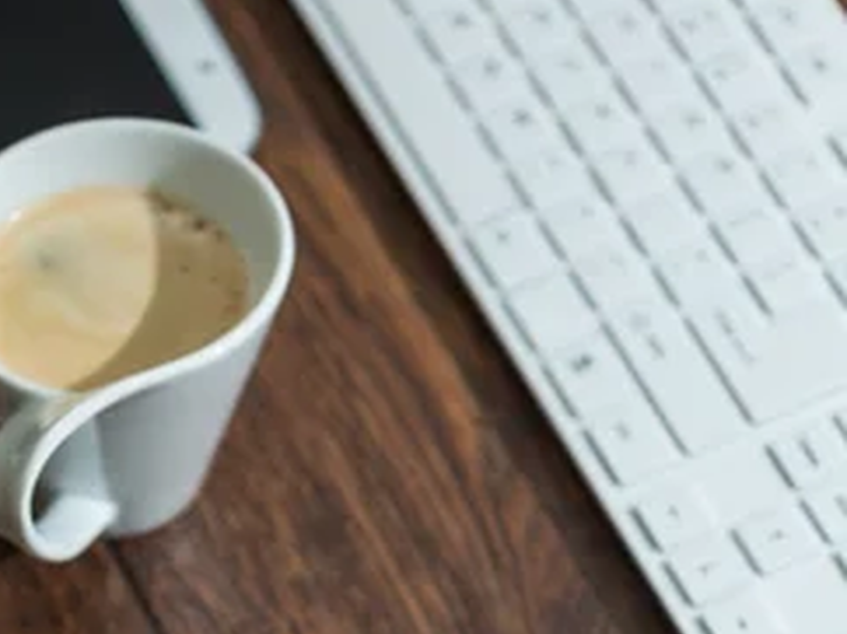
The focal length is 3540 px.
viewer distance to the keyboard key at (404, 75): 948 mm
